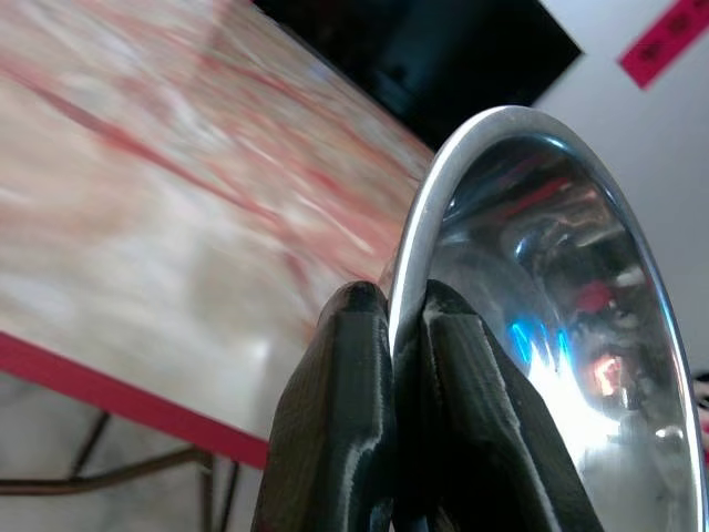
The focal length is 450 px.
Looking through the camera, pixel column 134, row 277 is about 19 centimetres away.
Measured point to point, pixel column 34, row 333 and pixel column 603, row 379 are 21 centimetres apart.
The distance from pixel column 134, row 277 to pixel column 6, row 144 is 9 centimetres.
Seen from the camera, pixel column 300, row 328 lies at a depth of 23 centimetres.
Judging by eye, pixel column 6, row 144 is 20 centimetres from the camera.
The distance of pixel column 635, row 400 from pixel column 300, row 328 is about 15 centimetres.
Relative to the camera, pixel column 603, row 379 sits at a depth of 18 centimetres.
